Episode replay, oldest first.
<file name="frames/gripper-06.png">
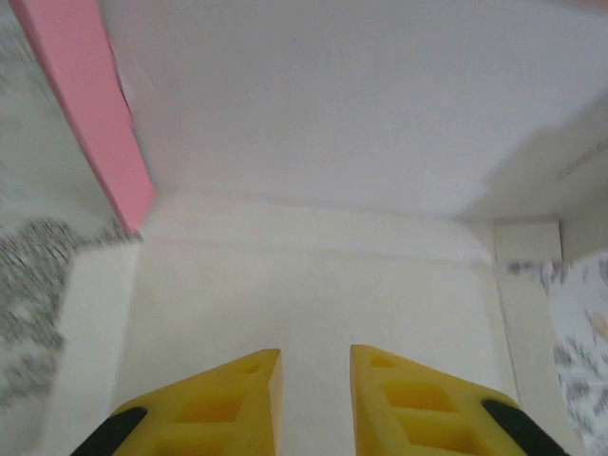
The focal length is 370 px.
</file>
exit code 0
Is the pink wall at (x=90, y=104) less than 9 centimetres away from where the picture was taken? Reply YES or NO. NO.
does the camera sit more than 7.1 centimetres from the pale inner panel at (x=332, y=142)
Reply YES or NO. YES.
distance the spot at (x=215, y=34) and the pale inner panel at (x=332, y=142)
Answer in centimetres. The spot at (x=215, y=34) and the pale inner panel at (x=332, y=142) are 6.3 centimetres apart.
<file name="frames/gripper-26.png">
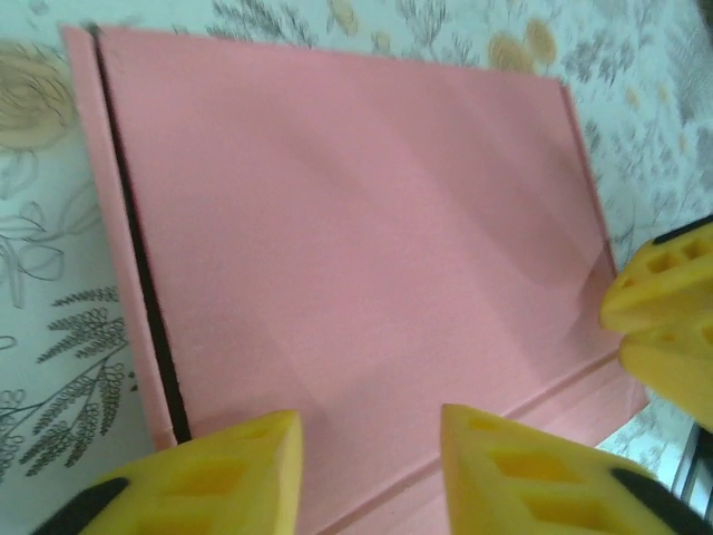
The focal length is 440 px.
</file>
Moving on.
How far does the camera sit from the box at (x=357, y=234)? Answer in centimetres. The distance between the lens and the box at (x=357, y=234) is 13.6 centimetres.
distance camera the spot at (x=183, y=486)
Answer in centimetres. The camera sees the spot at (x=183, y=486) at a depth of 7.0 centimetres.
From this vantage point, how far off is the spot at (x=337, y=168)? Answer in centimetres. The spot at (x=337, y=168) lies at roughly 13.6 centimetres from the camera.
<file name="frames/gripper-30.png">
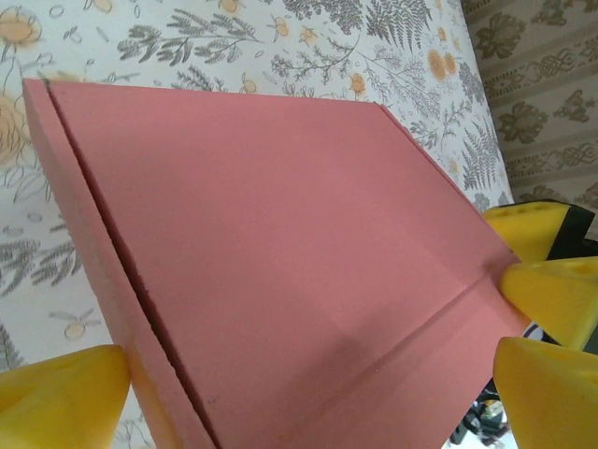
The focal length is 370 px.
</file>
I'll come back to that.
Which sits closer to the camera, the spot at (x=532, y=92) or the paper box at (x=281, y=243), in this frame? Weighing the spot at (x=532, y=92) against the paper box at (x=281, y=243) for camera distance, the nearer is the paper box at (x=281, y=243).
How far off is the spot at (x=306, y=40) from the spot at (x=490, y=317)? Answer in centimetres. Between the spot at (x=490, y=317) and the spot at (x=306, y=40), the distance is 26.1 centimetres.
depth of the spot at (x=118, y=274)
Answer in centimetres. The spot at (x=118, y=274) appears at a camera distance of 8.9 centimetres.
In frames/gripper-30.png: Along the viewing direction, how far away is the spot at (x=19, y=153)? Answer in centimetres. Seen from the camera, the spot at (x=19, y=153) lies at a depth of 17.1 centimetres.
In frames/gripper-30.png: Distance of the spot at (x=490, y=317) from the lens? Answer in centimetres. The camera sees the spot at (x=490, y=317) at a depth of 15.6 centimetres.
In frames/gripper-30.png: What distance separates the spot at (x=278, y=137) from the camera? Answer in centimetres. Along the camera's viewing axis, the spot at (x=278, y=137) is 15.7 centimetres out.
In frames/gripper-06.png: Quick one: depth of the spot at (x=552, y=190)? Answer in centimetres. The depth of the spot at (x=552, y=190) is 19.0 centimetres.
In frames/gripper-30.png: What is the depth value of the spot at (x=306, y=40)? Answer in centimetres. Measured from the camera, the spot at (x=306, y=40) is 30.8 centimetres away.
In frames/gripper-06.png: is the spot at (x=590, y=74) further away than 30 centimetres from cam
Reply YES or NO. NO.
